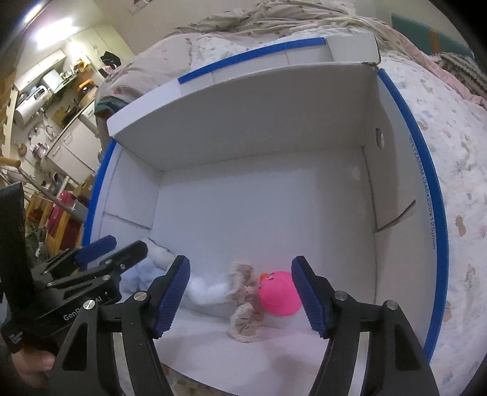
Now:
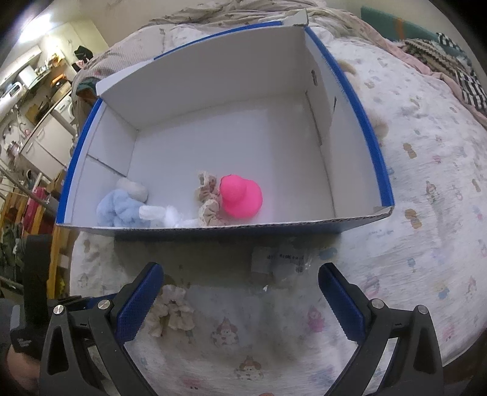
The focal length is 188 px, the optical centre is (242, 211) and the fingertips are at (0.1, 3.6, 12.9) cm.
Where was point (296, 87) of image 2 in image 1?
[352, 139]
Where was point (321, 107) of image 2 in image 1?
[384, 184]
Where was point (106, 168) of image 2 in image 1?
[128, 224]
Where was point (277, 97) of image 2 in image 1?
[327, 151]
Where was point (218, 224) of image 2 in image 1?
[251, 333]
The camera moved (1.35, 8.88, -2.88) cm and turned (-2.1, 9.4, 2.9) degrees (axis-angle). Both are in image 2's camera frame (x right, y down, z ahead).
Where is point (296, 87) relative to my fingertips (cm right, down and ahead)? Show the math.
In image 1: (352, 139)
Lens distortion: too large to triangulate
Depth by eye ≈ 22.7 cm
Right of the camera ≈ 8.2 cm
Down from the camera ≈ -18.5 cm
Offset = (right, down, depth) - fingertips = (8.2, -18.5, 22.7) - (0.1, 3.6, 12.9) = (8.1, -22.1, 9.8) cm
Between the fingers? no
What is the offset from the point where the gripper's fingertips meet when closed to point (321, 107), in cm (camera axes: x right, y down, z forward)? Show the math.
In image 1: (384, 184)
Lens distortion: too large to triangulate
Depth by eye ≈ 18.4 cm
Right of the camera ≈ 9.5 cm
Down from the camera ≈ -12.3 cm
Offset = (right, down, depth) - fingertips = (9.5, -12.3, 18.4) - (0.1, 3.6, 12.9) = (9.4, -15.9, 5.5) cm
Between the fingers? no
